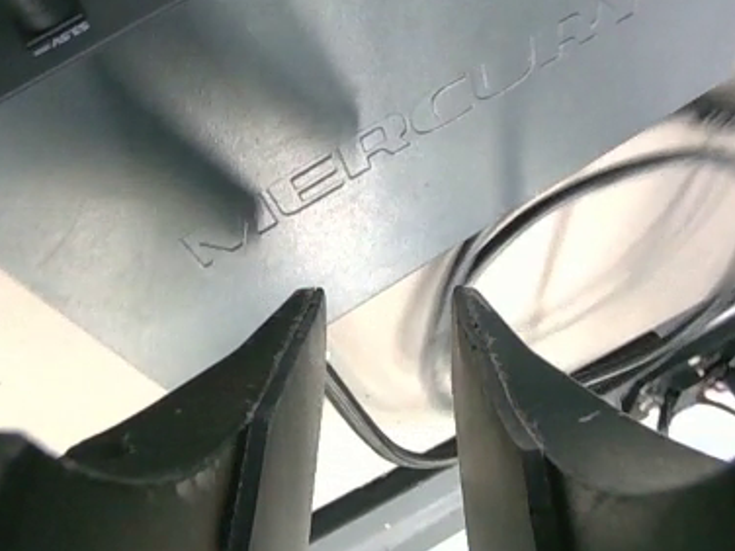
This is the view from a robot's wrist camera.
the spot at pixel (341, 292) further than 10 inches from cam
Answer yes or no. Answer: No
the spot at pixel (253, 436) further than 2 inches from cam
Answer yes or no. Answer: Yes
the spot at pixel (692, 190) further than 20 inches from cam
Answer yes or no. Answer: No
